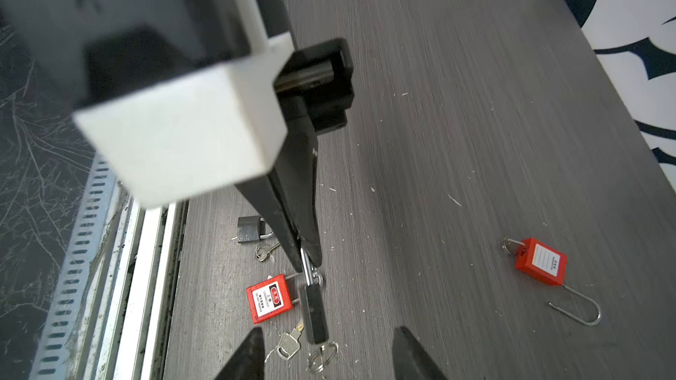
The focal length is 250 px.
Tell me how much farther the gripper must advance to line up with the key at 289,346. 0.123m
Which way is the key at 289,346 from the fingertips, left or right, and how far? Left by 0.045m
